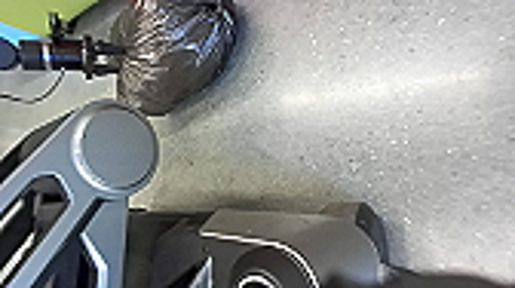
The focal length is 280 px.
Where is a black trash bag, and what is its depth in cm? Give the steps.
Pixel: (176, 32)
Opposite edges: (127, 58), (228, 58)
Apparent span = 228 − 127 = 101 px
Physical span ≈ 21.2 cm
Depth = focal length × physical span ÷ apparent span = 280 × 21.2 ÷ 101 = 58.8 cm
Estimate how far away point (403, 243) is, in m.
0.42
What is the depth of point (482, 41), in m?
0.41
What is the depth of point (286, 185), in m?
0.56
